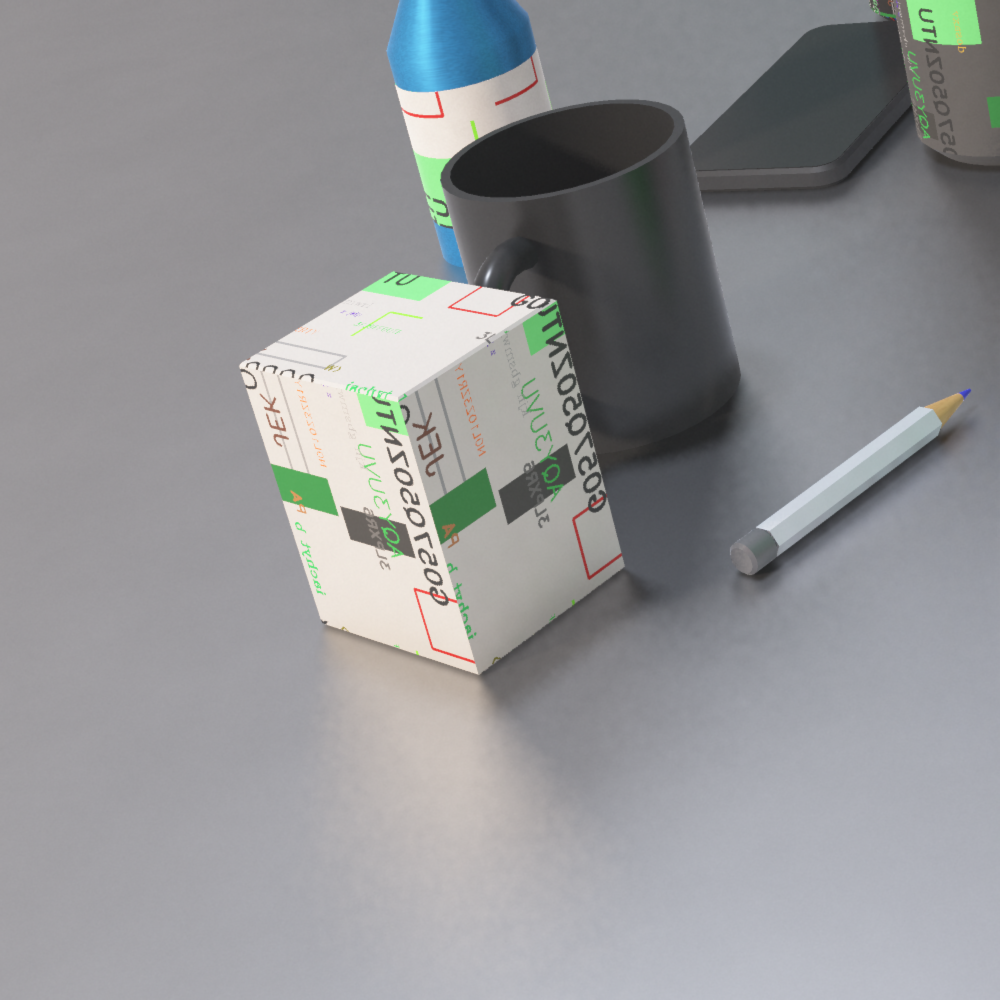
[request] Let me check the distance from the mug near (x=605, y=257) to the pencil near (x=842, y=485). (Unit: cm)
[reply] The real-world distance between the mug near (x=605, y=257) and the pencil near (x=842, y=485) is approximately 9.7 cm.
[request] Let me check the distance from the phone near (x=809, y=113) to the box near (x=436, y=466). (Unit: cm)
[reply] The real-world distance between the phone near (x=809, y=113) and the box near (x=436, y=466) is approximately 35.1 cm.
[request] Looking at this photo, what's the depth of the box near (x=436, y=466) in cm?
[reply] The box near (x=436, y=466) appears at a camera distance of 63.9 cm.
